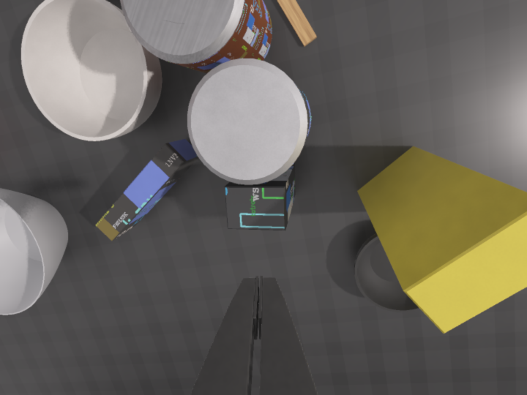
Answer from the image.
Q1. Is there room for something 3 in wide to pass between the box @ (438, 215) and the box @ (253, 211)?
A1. no

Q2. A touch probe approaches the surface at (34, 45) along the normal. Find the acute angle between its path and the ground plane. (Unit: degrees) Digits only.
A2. 3

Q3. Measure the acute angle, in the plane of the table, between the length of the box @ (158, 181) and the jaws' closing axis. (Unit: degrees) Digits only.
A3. 43

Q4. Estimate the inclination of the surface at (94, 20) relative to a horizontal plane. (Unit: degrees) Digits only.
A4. 66

